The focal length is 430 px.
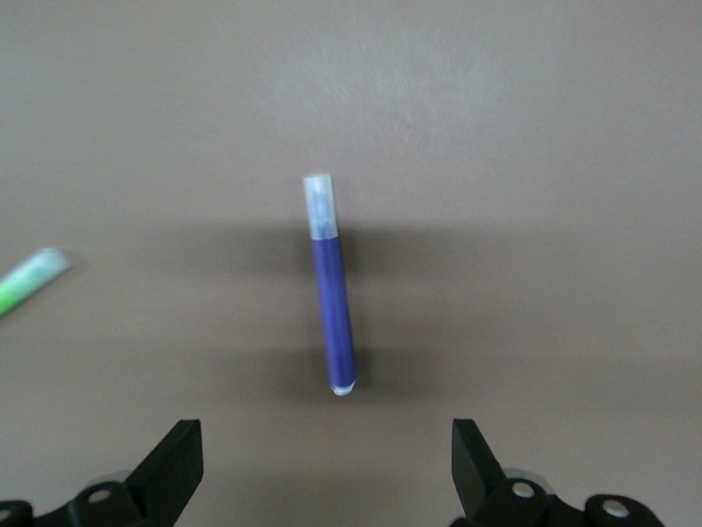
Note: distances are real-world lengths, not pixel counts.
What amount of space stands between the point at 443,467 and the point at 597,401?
10.8cm

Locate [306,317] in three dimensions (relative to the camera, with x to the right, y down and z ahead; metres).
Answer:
(-0.029, 0.030, 0.261)

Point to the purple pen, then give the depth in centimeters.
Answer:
(331, 288), 24.5 centimeters

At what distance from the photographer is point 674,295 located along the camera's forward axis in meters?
0.249

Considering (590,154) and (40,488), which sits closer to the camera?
(590,154)

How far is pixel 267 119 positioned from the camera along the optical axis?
9.14 inches

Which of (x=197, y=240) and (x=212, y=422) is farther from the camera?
(x=212, y=422)

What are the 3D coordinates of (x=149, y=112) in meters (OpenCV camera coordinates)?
(-0.113, -0.086, 0.233)

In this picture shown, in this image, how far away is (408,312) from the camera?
258 mm

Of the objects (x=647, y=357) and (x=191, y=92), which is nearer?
(x=191, y=92)

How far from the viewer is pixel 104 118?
0.771ft

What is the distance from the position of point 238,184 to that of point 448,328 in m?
0.150

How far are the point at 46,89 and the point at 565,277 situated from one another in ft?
1.023

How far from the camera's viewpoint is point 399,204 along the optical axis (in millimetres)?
241

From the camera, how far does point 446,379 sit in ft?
0.879

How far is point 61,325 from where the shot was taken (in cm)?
26.8

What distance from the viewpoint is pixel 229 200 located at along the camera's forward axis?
0.244m

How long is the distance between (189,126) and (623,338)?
0.932ft
